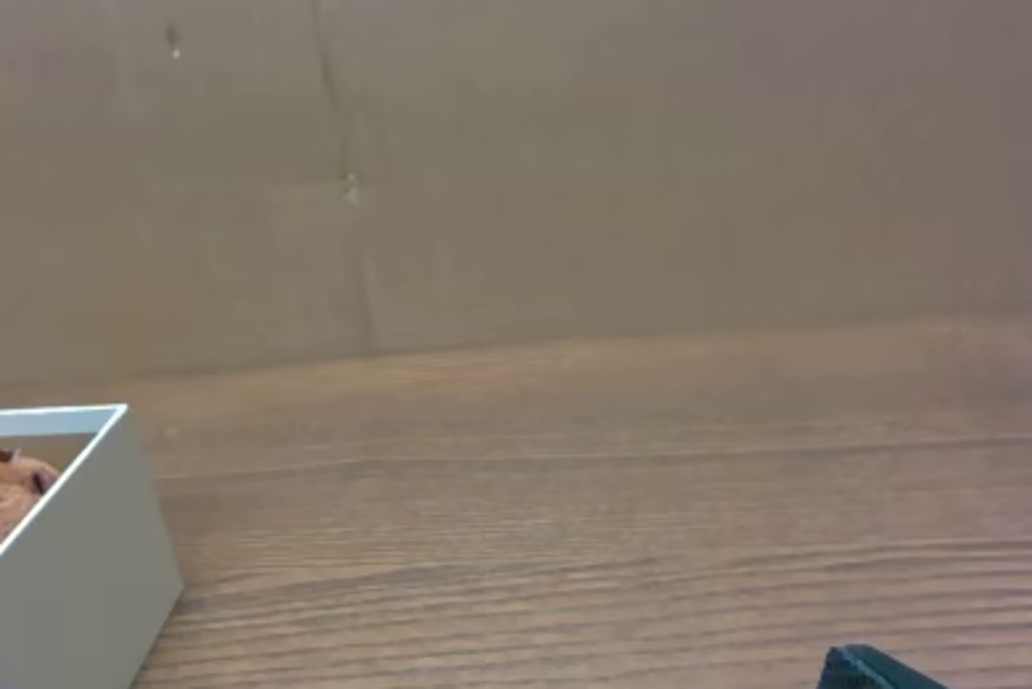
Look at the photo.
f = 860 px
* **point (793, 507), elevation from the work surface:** 0.0 centimeters.
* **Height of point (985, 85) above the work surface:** 15.1 centimeters.
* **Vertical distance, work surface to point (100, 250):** 10.3 centimeters.
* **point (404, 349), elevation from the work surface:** 0.0 centimeters.
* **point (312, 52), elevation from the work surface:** 22.0 centimeters.
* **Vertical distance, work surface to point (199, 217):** 12.0 centimeters.
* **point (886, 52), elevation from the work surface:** 17.7 centimeters.
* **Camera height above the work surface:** 25.9 centimeters.
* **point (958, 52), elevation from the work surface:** 17.2 centimeters.
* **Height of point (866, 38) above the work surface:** 18.6 centimeters.
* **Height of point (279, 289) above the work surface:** 5.9 centimeters.
